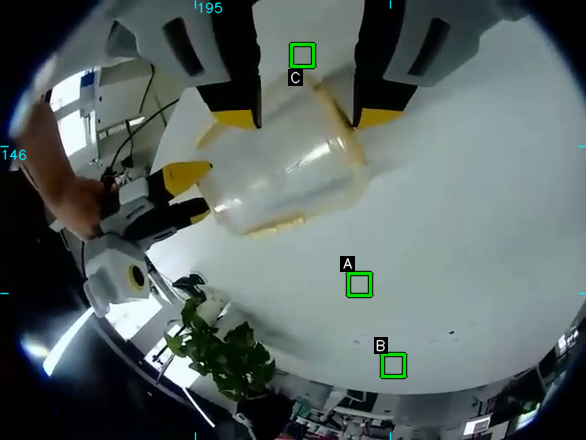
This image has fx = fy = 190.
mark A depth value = 10.2 inches
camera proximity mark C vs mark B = mark C
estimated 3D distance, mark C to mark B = 24.9 inches
